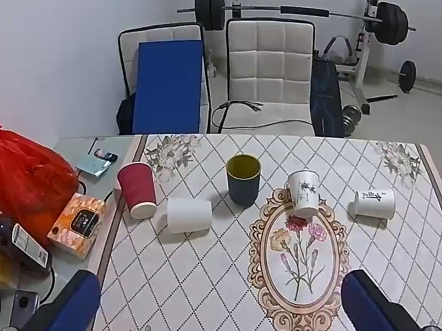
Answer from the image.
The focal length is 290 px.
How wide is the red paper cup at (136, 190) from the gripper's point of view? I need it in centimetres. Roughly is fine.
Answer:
Best guess: 8 centimetres.
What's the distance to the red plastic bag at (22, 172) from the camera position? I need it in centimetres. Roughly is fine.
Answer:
It's 56 centimetres away.
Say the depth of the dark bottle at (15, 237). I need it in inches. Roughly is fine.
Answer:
Maybe 18 inches.
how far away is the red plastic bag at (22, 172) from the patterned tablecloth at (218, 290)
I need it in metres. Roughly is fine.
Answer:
Approximately 0.50 metres.
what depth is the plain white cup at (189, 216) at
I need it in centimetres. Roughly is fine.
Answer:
It's 59 centimetres away.
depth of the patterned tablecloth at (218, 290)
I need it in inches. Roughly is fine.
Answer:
It's roughly 21 inches from the lens.
